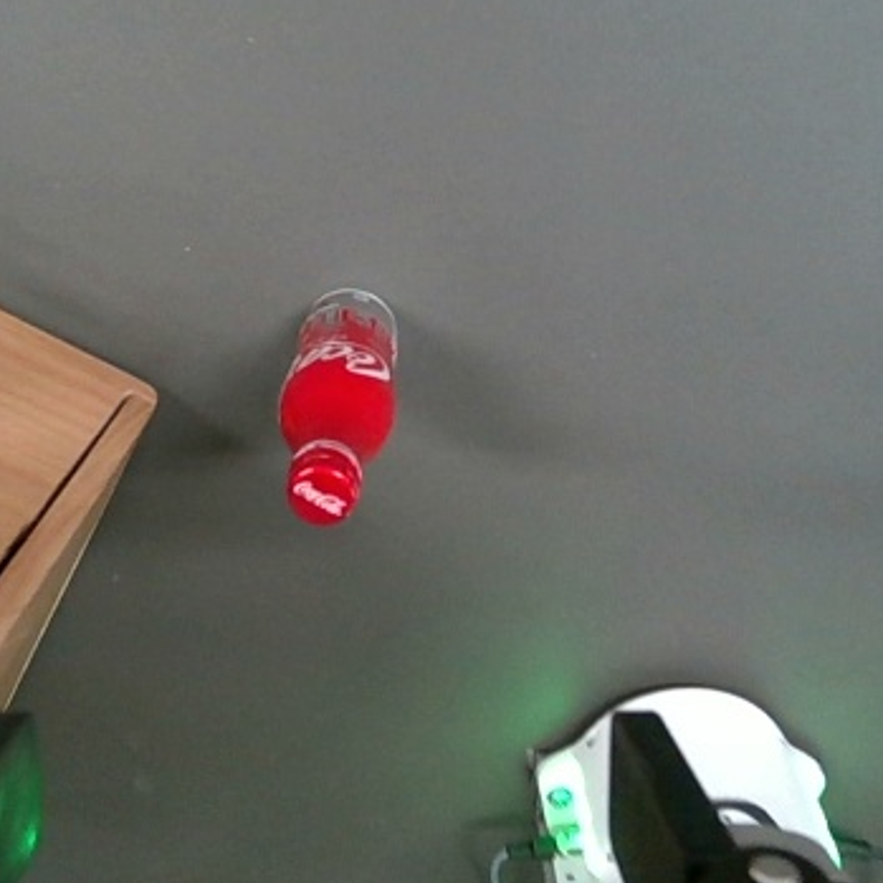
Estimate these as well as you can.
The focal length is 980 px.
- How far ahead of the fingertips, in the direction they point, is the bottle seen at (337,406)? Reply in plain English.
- The approach-axis offset between the TCP and the bottle seen at (337,406) is 26.3 centimeters.
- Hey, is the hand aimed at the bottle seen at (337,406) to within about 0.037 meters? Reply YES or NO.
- YES
